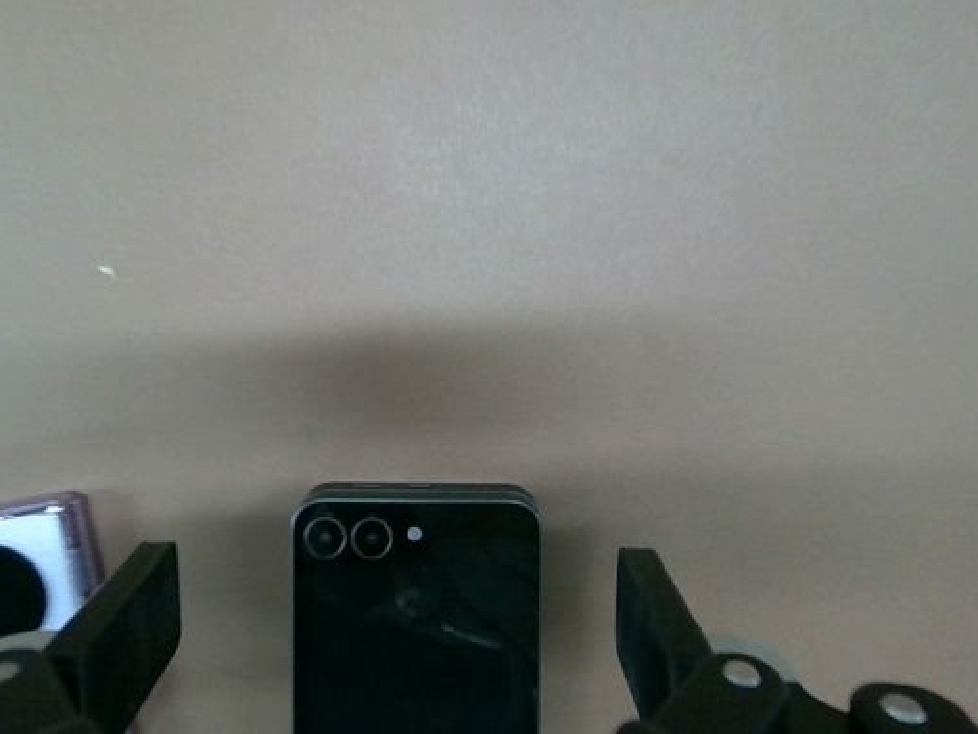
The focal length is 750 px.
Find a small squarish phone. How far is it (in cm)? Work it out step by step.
Position in the image: (413, 575)
Endpoints: (294, 608), (537, 608)
Apparent size = 537 − 294 = 243 px
True size ≈ 6.9 cm
Depth = focal length × true size / apparent size = 750 × 6.9 / 243 = 21.3 cm
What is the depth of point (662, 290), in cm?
22.2
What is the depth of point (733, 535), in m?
0.225
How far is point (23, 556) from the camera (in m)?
0.210
